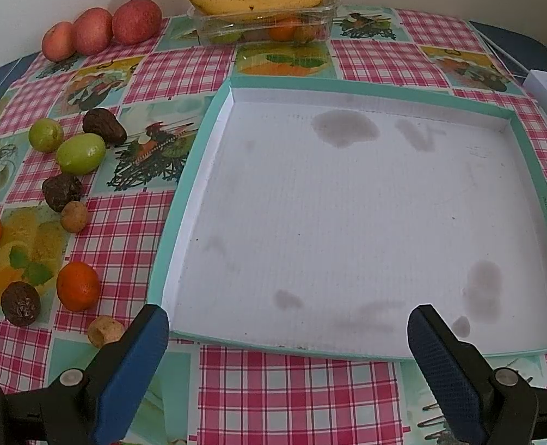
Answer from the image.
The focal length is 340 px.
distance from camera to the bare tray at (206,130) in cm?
26.5 cm
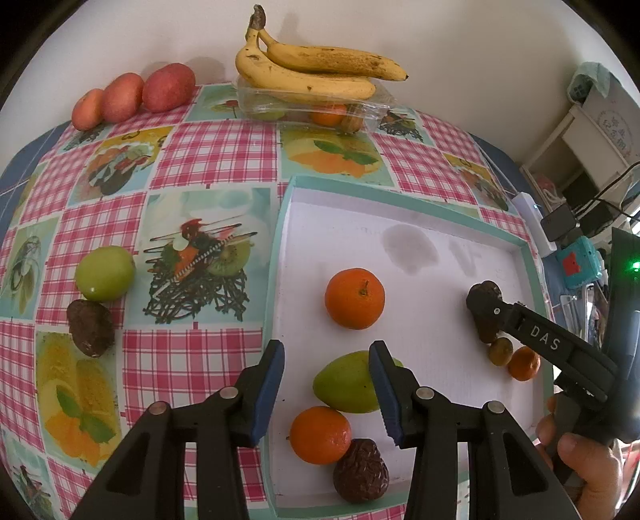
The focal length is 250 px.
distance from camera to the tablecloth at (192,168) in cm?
19.0 cm
